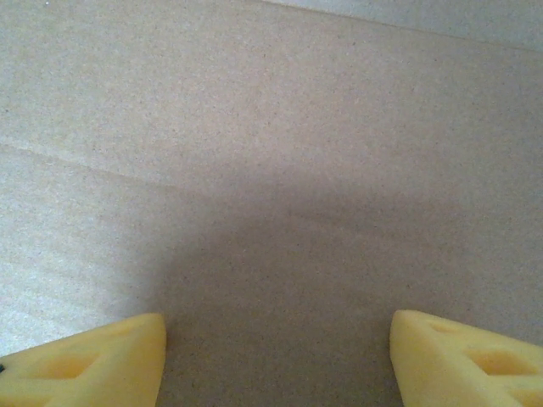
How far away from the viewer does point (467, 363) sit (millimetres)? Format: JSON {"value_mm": 63}
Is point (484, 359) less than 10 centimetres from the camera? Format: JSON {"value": true}
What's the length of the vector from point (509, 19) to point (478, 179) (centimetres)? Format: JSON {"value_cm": 5.5}
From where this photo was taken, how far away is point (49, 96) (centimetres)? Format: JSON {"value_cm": 11.4}
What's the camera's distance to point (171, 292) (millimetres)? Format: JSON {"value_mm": 99}
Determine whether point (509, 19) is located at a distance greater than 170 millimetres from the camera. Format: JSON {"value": false}
